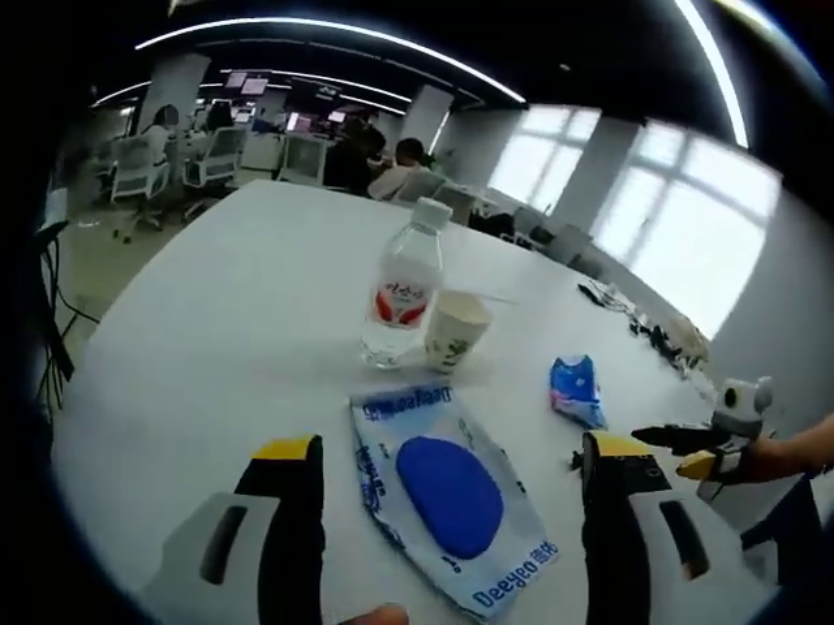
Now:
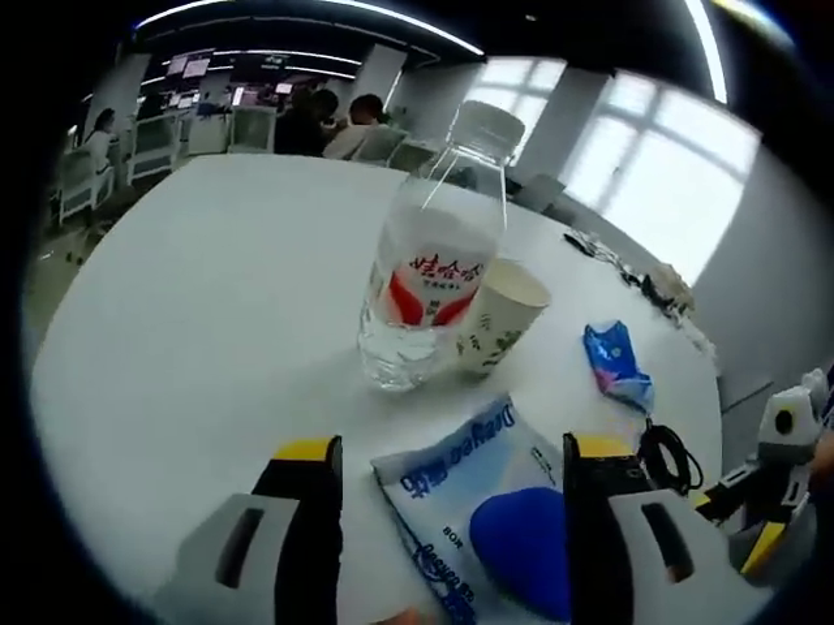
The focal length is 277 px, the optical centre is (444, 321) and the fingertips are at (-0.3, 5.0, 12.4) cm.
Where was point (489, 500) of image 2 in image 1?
[416, 438]
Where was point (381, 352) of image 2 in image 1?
[371, 340]
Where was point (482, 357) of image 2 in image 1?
[441, 357]
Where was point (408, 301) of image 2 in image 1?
[385, 307]
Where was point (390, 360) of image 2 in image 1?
[376, 346]
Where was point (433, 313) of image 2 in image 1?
[398, 315]
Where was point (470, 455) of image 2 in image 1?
[413, 409]
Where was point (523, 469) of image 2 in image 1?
[448, 429]
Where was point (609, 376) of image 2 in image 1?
[560, 396]
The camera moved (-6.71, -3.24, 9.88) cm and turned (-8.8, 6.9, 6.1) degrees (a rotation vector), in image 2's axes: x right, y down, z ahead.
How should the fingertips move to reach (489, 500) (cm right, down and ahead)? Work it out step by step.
Match in image 1: (416, 438)
Lens distortion: too large to triangulate
Depth by eye ≈ 13.0 cm
Right of the camera ≈ 2.5 cm
Down from the camera ≈ 10.0 cm
Offset = (right, down, depth) - fingertips = (2.5, 10.0, 13.0) - (-0.3, 5.0, 12.4) = (2.8, 5.0, 0.6) cm
Is that point where the fingertips would close? no
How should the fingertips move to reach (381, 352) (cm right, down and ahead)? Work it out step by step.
Match in image 1: (371, 340)
Lens distortion: small
With the camera's turn undone = (371, 340) rotated by (8.8, -6.9, -6.1) degrees = (334, 307)
Parallax in x = 334 - 381 = -47 px
Pixels from centre = 334 - 444 = -110 px
Depth = (focal length · move right - pixels from centre · move ahead) / parallax = (277 · (-6.71) - (-110) · 9.88) / (-47) = (-1858.67 - (-1086.8)) / (-47) = -771.87 / (-47) = 16.4 cm
Right of the camera = (x - centre x) · depth / focal length = (381 - 444) · 16.4 / 277 = -3.7 cm
Down from the camera = (y - centre y) · depth / focal length = (352 - 321) · 16.4 / 277 = 1.8 cm
Offset = (right, down, depth) - fingertips = (-3.7, 1.8, 16.4) - (-0.3, 5.0, 12.4) = (-3.4, -3.2, 4.0) cm
Is that point where the fingertips would close? no
